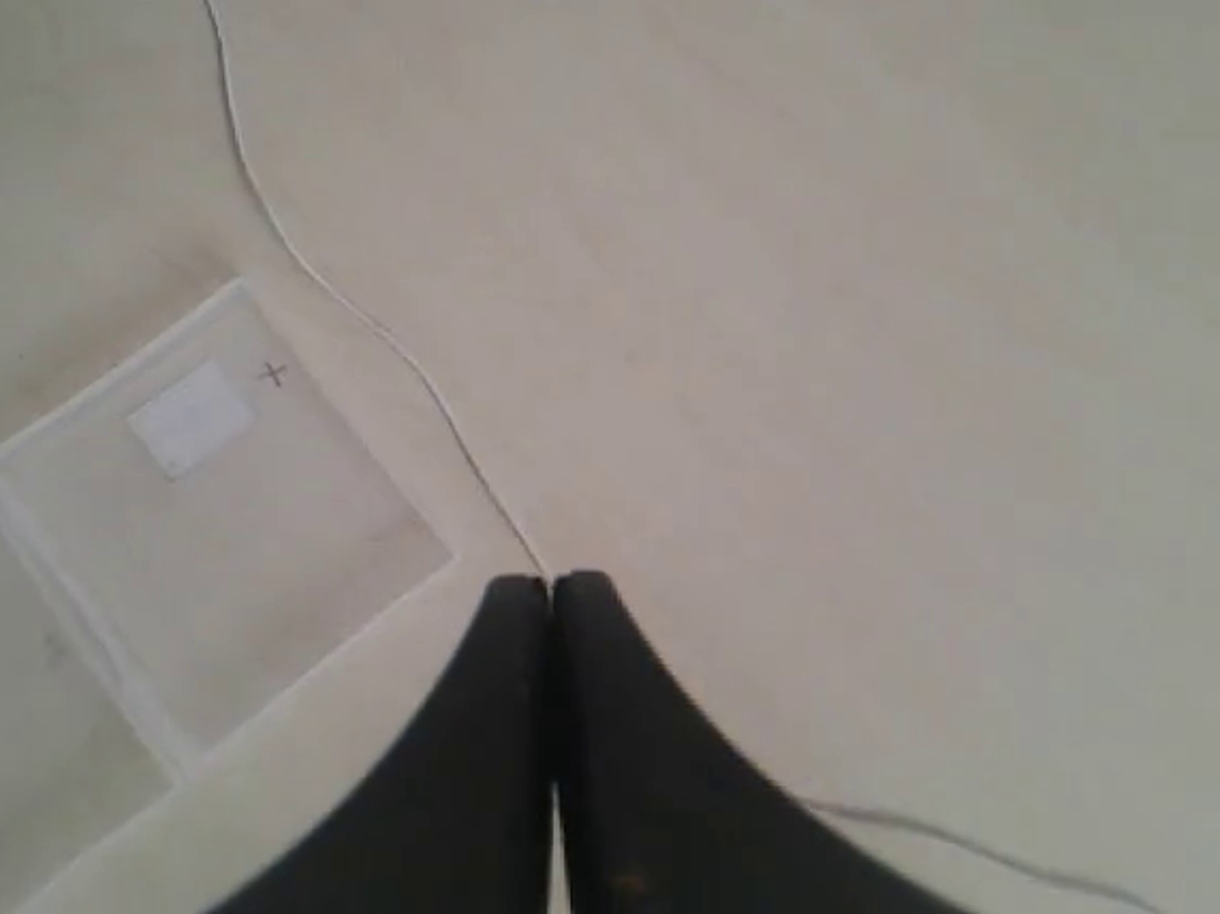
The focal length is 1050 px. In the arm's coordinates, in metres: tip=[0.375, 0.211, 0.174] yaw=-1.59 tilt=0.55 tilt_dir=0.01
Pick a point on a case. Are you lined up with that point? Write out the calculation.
Case: pixel (280, 530)
Spot straight below the gripper: (532, 604)
Error right in the image ≈ -0.076 m
Error up in the image ≈ 0.020 m
Image right, in the arm's axes = (cos(yaw), sin(yaw)) = (cos(-1.59), sin(-1.59)) = (-0.019, -1.000)
Image up, in the arm's axes = (-sin(yaw), cos(yaw)) = (1.000, -0.019)
Move = error right × image right + error up × image up = -0.076 × (-0.019, -1.000) + 0.020 × (1.000, -0.019) = (0.021, 0.076) m
Target = tip + move = (0.375, 0.211) + (0.021, 0.076) = (0.396, 0.287) m
Distance to move = √(0.021² + 0.076²) = 0.079 m
Lined up (within 0.02 m)? 0.079 ≥ 0.02, so no
